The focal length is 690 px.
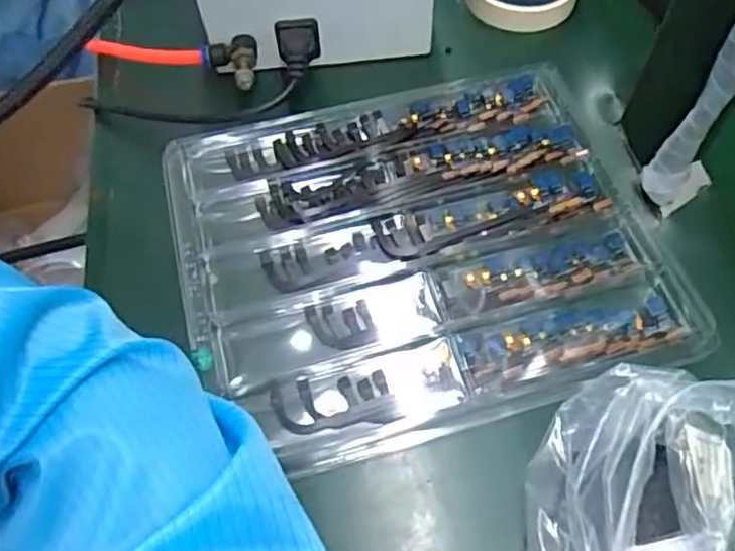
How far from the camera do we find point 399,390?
372 mm

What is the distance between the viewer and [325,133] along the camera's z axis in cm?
45.2

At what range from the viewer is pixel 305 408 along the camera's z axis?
1.209 ft

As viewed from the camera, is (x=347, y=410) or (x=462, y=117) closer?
(x=347, y=410)

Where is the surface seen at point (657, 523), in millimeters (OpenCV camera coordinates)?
(138, 117, 337)

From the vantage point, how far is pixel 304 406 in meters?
0.37

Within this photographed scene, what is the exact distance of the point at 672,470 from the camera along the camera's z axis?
32.6 cm

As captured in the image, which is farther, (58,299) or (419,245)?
(419,245)

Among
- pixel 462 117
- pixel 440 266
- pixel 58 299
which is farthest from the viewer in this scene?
pixel 462 117

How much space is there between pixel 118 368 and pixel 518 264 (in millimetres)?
226

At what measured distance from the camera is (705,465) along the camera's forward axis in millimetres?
326

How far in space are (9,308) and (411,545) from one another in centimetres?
21.5

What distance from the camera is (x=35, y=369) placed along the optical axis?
313 mm

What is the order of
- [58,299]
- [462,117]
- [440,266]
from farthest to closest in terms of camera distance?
[462,117]
[440,266]
[58,299]

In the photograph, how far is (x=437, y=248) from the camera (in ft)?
1.34

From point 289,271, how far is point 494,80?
198mm

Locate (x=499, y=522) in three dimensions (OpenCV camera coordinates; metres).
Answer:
(0.065, 0.120, 0.347)

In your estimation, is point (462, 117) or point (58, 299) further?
point (462, 117)

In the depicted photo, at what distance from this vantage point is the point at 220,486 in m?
0.29

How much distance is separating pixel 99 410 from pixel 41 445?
26 millimetres

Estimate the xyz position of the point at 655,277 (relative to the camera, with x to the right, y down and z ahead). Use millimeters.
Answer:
(166, 0, 396)

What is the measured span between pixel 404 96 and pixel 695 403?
0.26 meters

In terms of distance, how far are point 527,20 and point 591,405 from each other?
1.021ft
